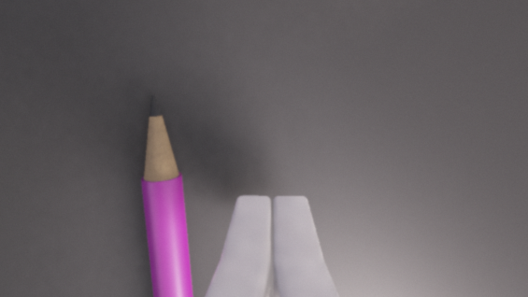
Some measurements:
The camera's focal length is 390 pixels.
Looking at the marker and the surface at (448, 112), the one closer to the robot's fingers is the marker.
